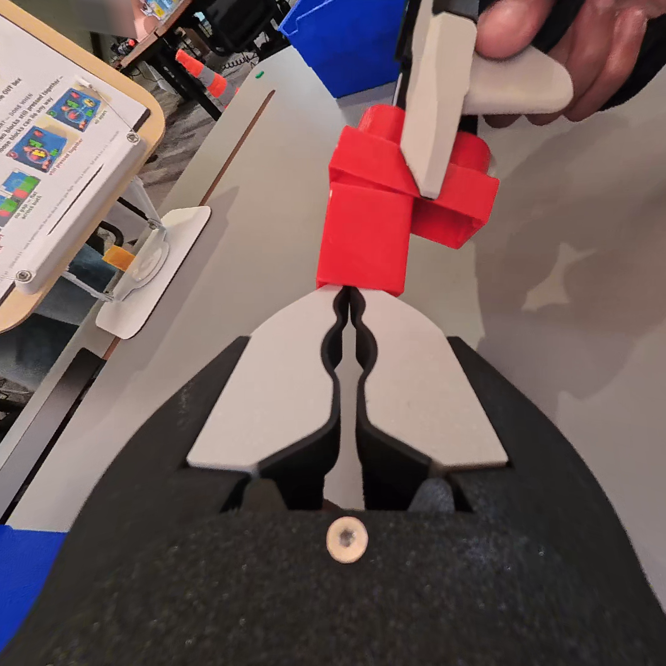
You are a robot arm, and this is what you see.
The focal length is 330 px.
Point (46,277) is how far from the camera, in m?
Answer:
about 0.364 m
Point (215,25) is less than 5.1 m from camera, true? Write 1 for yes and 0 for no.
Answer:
1
